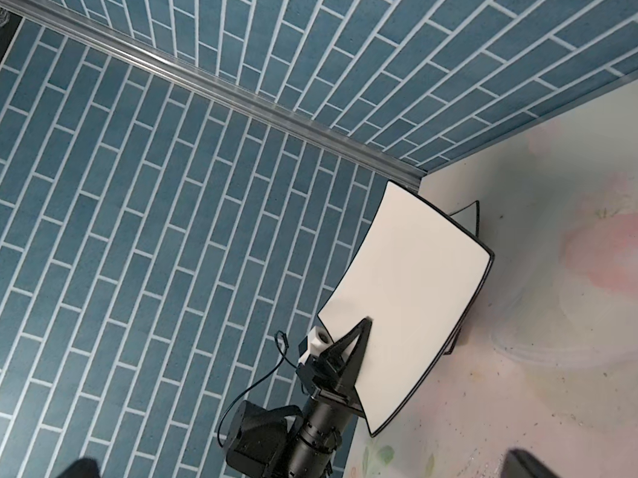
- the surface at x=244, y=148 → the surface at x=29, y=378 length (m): 0.552
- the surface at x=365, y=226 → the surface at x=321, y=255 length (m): 0.117
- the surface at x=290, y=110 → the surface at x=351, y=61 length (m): 0.232
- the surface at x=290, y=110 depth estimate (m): 0.842
